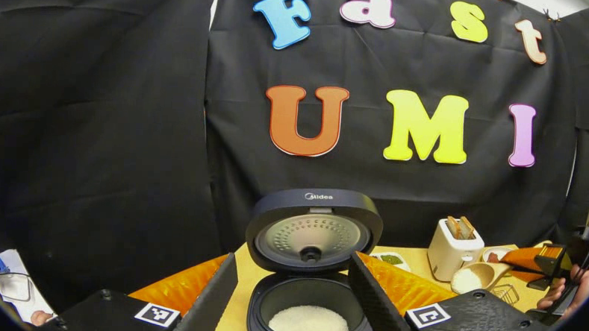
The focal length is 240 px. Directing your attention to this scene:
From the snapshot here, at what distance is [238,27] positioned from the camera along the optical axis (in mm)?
835

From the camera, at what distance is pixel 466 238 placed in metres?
0.495

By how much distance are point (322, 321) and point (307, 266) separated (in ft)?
0.496

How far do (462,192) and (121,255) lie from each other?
50.64 inches

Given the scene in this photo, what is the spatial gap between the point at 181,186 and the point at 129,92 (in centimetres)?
44.6

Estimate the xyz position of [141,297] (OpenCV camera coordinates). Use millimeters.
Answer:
(-70, 70, 76)

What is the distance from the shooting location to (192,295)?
0.292 feet

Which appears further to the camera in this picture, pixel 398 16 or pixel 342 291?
pixel 398 16

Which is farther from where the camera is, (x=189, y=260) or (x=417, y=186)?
(x=189, y=260)

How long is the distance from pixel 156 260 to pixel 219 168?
1.710 ft

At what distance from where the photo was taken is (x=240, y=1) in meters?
0.801

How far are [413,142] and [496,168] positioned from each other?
38.1 cm

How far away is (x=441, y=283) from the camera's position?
49.2 centimetres

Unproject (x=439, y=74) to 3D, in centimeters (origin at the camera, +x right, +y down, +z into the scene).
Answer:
(53.4, -37.5, 70.1)

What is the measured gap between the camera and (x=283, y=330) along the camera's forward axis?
1.155 ft

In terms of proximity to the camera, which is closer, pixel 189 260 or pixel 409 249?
pixel 409 249

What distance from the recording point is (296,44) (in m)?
0.816

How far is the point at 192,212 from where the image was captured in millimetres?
908

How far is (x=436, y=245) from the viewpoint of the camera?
59.1 centimetres

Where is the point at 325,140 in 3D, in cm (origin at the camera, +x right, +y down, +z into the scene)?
(11.4, -10.3, 85.7)

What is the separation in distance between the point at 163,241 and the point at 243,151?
527 mm
